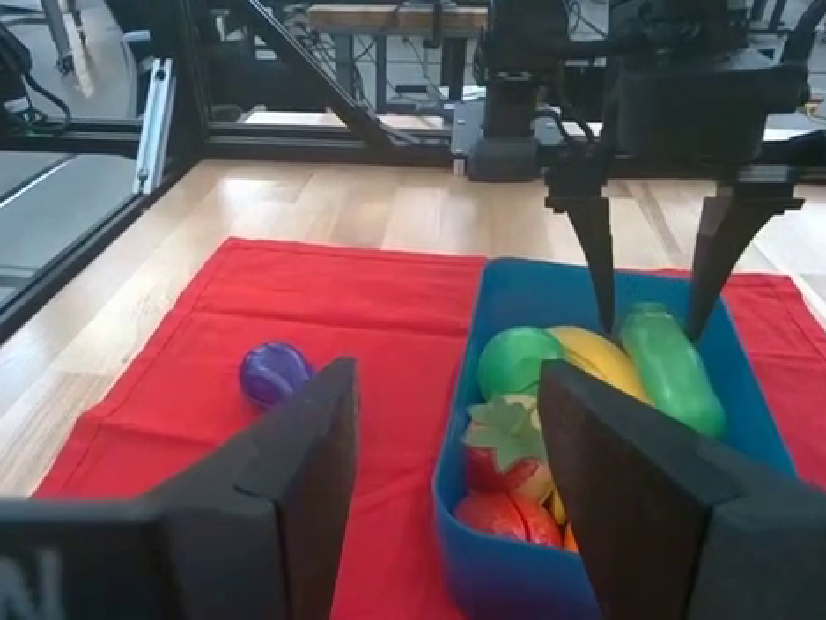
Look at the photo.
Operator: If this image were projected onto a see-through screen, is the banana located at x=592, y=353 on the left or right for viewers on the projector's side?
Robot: Right
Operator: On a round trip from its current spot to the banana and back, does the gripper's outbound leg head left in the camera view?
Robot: No
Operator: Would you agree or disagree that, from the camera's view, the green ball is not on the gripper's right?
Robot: Disagree
